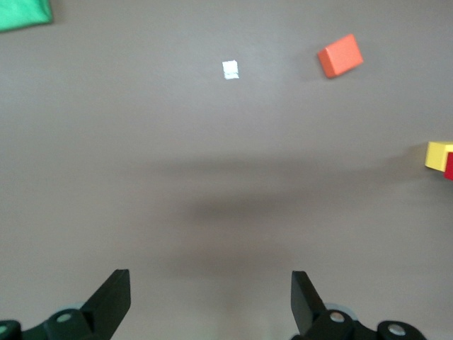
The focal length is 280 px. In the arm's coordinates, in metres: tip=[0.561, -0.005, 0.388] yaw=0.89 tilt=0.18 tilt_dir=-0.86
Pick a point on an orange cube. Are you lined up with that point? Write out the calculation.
Orange cube: at (342, 56)
Where the gripper would land: (229, 152)
Gap right in the image ≈ 0.195 m
Gap up in the image ≈ 0.169 m
Image right, in the arm's axes = (cos(yaw), sin(yaw)) = (cos(0.89), sin(0.89)) = (0.629, 0.777)
Image up, in the arm's axes = (-sin(yaw), cos(yaw)) = (-0.777, 0.629)
Move = gap right × image right + gap up × image up = 0.195 × (0.629, 0.777) + 0.169 × (-0.777, 0.629) = (-0.009, 0.258) m
Target = tip + move = (0.561, -0.005) + (-0.009, 0.258) = (0.552, 0.253) m
Length of the move = √((-0.009)² + 0.258²) = 0.258 m
Lined up (within 0.02 m)? 0.258 ≥ 0.02, so no
